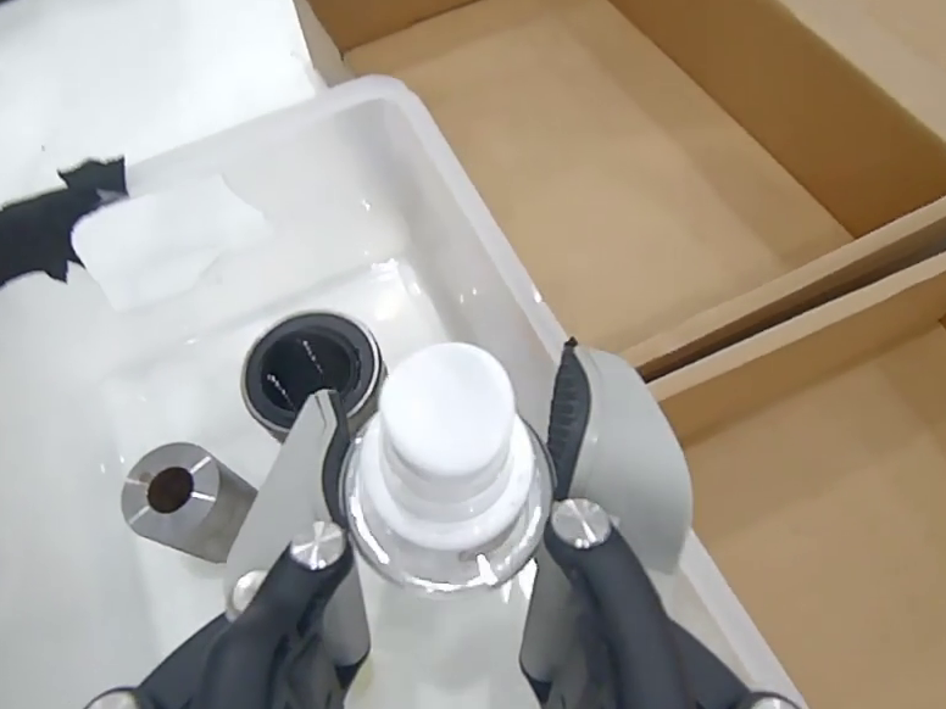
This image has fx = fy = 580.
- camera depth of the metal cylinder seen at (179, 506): 22.6 cm.
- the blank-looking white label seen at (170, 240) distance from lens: 24.8 cm.
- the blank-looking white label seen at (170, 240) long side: 7.4 cm.
